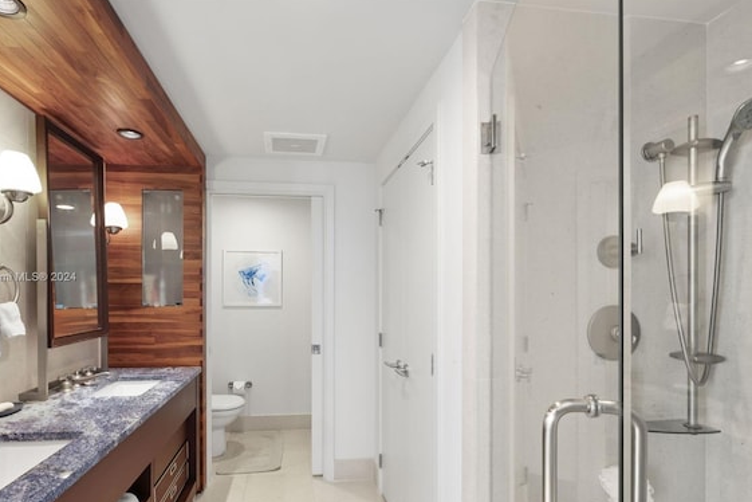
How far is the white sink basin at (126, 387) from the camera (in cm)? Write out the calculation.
Edge pixels: (93, 395), (159, 381)
Actual span ≈ 37.2 cm
Span in the image = √((159 - 93)² + (395 - 381)²) = 67 px
Focal length ≈ 410 px
Distance from the camera = focal length · actual span / span in the image = 410 · 37.2 / 67 = 227.6 cm
